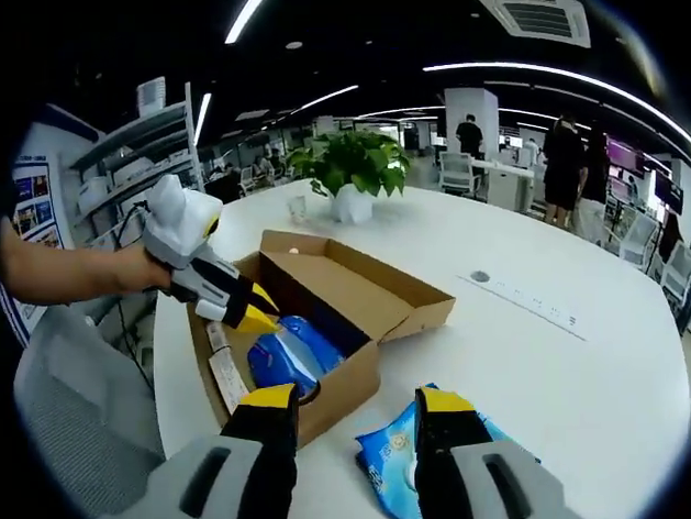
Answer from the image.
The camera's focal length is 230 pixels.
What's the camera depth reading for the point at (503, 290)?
Depth: 0.357 m.
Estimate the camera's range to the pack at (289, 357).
About 0.221 m.
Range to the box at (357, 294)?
I'd estimate 0.326 m.
